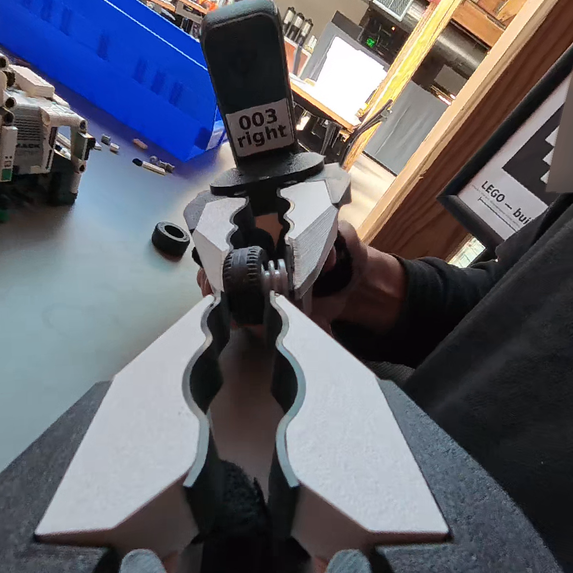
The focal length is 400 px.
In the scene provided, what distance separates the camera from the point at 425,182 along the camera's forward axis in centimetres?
85.1

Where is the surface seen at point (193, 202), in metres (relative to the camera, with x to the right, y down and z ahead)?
(-0.058, -0.048, 0.248)

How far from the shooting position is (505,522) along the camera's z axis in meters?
0.064

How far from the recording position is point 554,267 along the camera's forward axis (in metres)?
0.276

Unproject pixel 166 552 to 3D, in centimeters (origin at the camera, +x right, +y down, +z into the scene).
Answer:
(-2.1, 4.7, 6.3)

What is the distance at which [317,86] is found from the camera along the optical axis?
154.27 inches

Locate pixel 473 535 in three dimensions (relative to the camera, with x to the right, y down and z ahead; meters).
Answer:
(0.030, 0.040, 0.061)

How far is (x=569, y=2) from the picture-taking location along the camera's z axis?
729 millimetres

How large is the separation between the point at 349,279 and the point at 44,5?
1.501 ft

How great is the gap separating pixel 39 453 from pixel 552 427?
0.246 m

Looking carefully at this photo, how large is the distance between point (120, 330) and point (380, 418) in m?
0.186

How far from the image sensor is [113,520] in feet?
0.190

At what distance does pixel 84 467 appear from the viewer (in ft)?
0.219

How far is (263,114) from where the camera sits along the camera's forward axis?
0.876 ft

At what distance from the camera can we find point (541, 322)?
0.261 m
